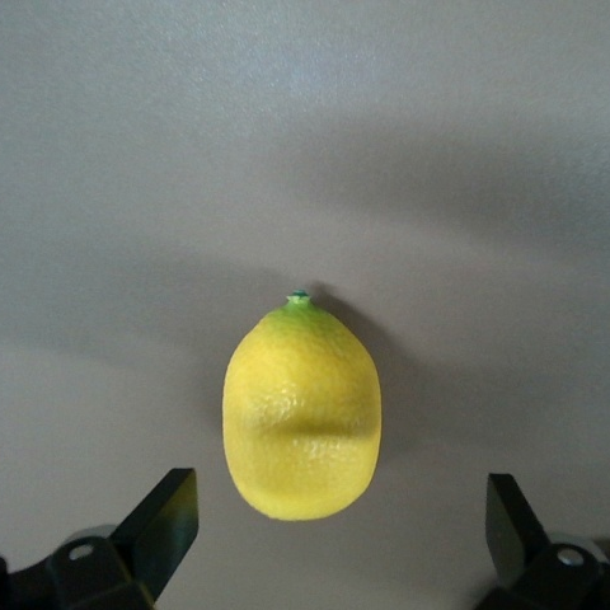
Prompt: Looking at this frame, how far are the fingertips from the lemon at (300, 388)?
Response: ~1.5 inches

